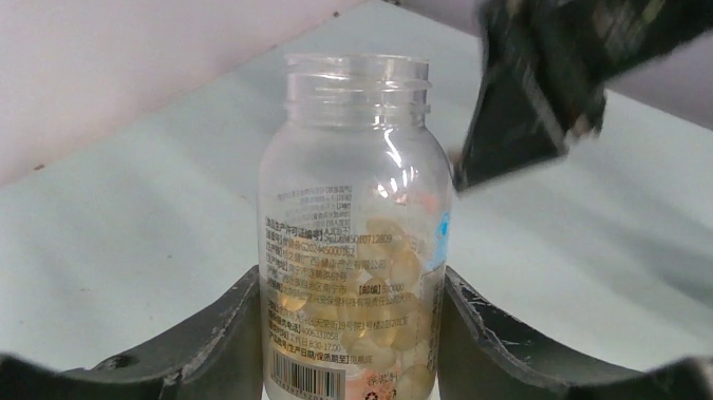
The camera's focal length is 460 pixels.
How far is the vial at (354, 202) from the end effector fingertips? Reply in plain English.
Looks like 2.2 inches.
